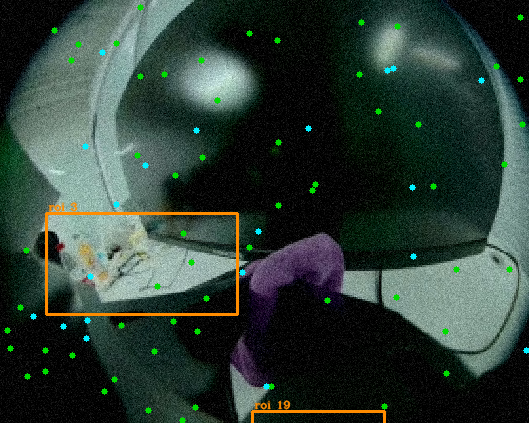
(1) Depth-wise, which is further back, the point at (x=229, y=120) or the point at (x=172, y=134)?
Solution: point at (x=172, y=134)
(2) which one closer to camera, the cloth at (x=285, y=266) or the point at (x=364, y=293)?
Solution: cloth at (x=285, y=266)
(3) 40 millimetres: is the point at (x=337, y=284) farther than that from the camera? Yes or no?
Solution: Yes.
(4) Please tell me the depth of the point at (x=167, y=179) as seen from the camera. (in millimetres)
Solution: 136
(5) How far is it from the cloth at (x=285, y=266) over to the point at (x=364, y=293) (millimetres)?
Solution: 190
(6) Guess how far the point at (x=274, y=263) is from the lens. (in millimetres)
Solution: 88
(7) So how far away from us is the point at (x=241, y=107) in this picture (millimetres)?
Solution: 73
